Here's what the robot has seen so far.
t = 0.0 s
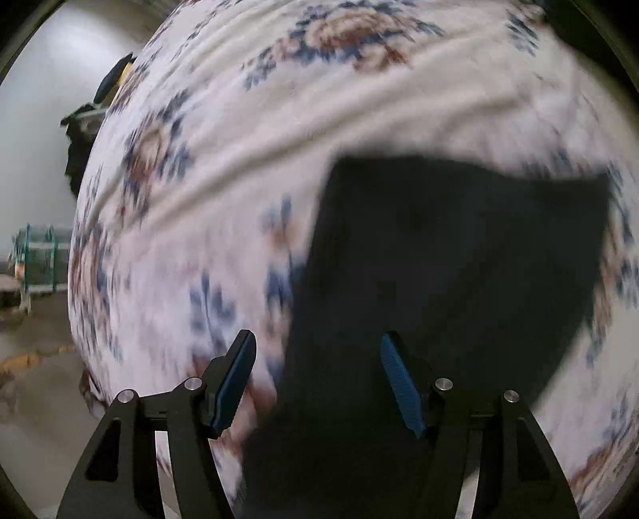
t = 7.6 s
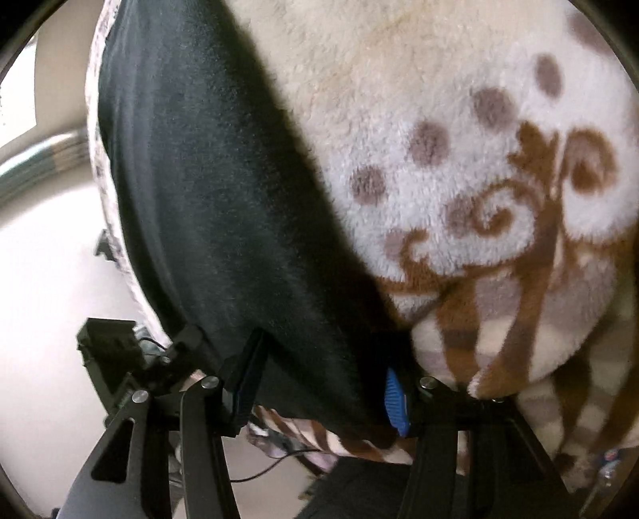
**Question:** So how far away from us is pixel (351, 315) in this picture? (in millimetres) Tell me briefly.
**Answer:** Estimated at 106 mm.

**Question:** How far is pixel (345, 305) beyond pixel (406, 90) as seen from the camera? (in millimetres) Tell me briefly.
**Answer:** About 49 mm.

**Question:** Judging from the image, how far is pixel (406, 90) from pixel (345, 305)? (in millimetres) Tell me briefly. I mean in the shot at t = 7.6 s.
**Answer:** Around 86 mm.

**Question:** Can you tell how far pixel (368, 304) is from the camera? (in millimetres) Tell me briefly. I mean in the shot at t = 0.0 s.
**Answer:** That's 198 mm.

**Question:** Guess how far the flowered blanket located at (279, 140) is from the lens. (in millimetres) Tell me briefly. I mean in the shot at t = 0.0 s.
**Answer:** The camera is 218 mm from the flowered blanket located at (279, 140).

